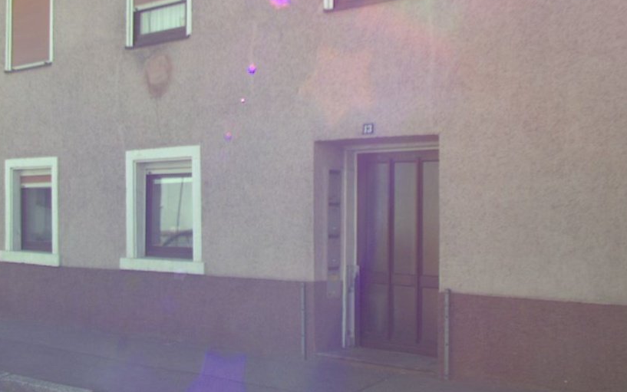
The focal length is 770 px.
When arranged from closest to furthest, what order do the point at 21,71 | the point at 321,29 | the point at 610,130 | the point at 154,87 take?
the point at 610,130 → the point at 321,29 → the point at 154,87 → the point at 21,71

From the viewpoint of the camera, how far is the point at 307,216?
7.98 meters

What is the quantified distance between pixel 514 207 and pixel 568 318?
38.5 inches

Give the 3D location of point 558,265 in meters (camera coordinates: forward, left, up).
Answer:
(6.72, -1.98, -0.56)

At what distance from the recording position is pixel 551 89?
6732 mm

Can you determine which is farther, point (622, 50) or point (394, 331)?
point (394, 331)

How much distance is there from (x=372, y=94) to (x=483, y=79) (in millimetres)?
1057

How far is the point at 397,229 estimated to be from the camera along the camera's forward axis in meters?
8.17

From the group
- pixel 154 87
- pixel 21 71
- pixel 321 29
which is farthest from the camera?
pixel 21 71

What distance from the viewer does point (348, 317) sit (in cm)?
820

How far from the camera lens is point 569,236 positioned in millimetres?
6667

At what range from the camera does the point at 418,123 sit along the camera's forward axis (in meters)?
7.33

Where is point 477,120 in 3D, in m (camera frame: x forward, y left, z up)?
(7.06, -1.41, 0.65)

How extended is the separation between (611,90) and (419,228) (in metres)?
3.47

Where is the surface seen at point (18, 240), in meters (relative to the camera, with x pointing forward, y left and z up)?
(10.66, 4.30, -0.63)

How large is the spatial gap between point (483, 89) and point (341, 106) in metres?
1.39

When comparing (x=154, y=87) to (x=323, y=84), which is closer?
(x=323, y=84)

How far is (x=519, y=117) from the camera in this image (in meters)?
6.87

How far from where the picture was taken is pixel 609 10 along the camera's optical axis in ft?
21.4

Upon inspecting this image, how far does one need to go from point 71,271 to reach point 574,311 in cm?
624

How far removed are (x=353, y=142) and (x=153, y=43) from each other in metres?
2.75

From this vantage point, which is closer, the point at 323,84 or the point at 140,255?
the point at 323,84

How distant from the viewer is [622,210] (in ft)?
21.2
